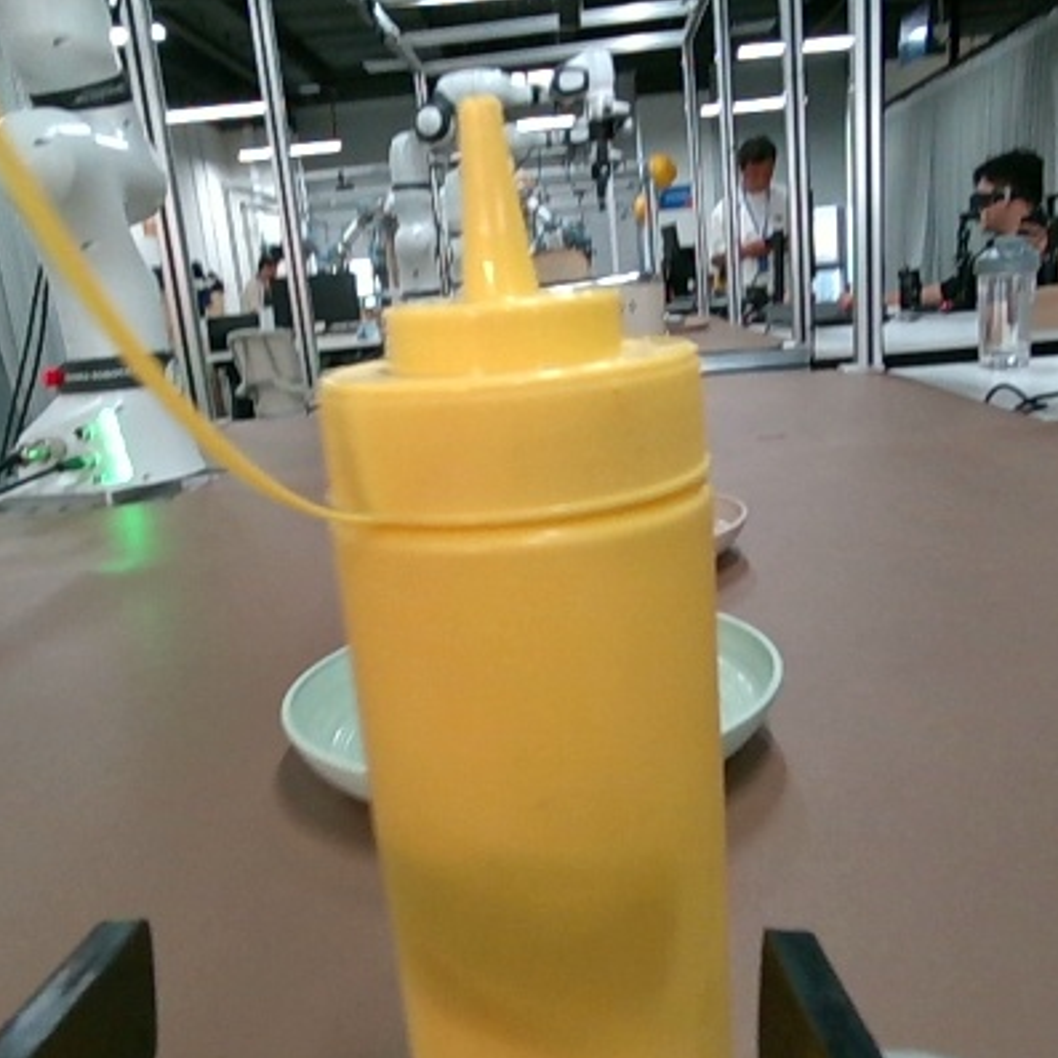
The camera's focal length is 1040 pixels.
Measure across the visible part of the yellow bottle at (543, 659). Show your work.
True size ≈ 5.6 cm
Edges: (357, 677), (713, 643)
Size in pixels = √((713 - 357)² + (677 - 643)²) = 358 px
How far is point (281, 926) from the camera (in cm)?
30.3
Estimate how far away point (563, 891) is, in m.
0.16
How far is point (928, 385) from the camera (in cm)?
144.3
